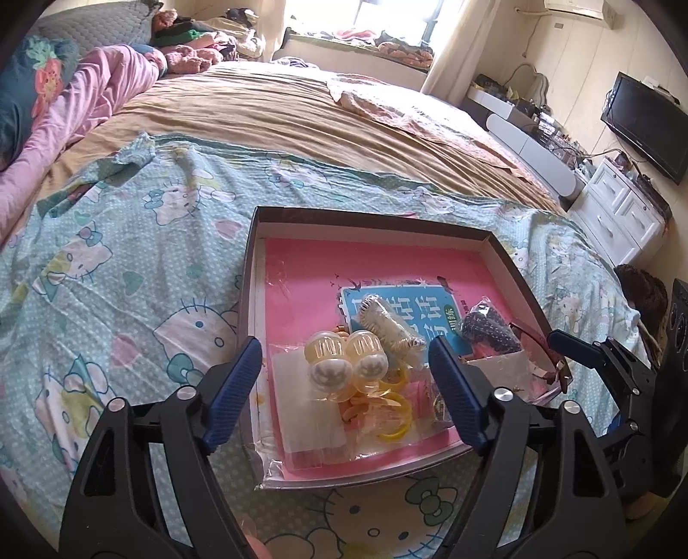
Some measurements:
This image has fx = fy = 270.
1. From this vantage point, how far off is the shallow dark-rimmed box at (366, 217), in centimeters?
27.0 centimeters
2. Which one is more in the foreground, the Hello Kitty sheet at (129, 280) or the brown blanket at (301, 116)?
the Hello Kitty sheet
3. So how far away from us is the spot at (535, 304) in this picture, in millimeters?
253 millimeters
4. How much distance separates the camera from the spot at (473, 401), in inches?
2.9 inches
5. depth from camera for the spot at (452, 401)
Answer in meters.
0.087 meters
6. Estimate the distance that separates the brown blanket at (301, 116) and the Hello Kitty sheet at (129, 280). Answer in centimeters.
51.8 centimeters
